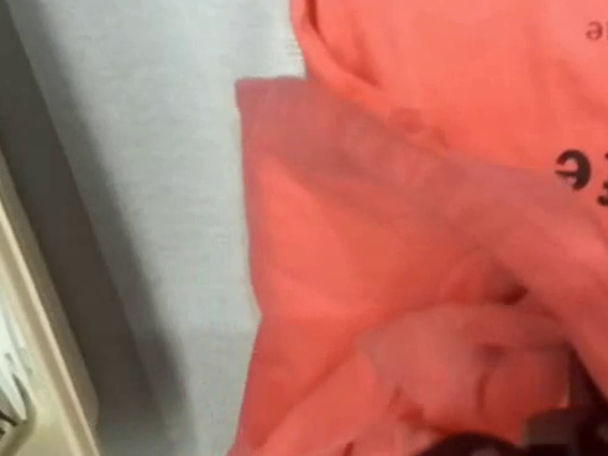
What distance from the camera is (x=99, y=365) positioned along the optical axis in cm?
37.8

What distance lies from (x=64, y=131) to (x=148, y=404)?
11.1 centimetres

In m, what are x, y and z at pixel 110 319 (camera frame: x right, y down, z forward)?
(-0.074, 0.036, 0.370)

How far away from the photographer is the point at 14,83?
0.356 meters

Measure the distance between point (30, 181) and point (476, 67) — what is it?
181mm

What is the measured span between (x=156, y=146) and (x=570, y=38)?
0.155 m

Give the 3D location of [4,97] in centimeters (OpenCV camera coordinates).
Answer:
(-10.8, -4.8, 35.9)

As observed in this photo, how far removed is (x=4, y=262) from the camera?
12.64 inches

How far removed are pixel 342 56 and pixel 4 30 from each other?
5.45 inches

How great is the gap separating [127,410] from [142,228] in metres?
0.079

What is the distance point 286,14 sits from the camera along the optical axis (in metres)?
0.318

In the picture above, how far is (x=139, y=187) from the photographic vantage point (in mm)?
351

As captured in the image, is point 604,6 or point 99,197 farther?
point 99,197

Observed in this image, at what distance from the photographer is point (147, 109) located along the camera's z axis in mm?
342

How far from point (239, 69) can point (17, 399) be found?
0.156 meters

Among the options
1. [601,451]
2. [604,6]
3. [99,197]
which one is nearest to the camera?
[601,451]

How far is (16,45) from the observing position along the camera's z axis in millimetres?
352

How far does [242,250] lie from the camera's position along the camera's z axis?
0.343 metres

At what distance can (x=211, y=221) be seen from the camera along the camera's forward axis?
34.4cm

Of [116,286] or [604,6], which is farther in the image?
[116,286]

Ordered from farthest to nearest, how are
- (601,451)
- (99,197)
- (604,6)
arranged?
(99,197)
(604,6)
(601,451)

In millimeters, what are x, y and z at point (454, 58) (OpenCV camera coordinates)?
(46, -52, 275)
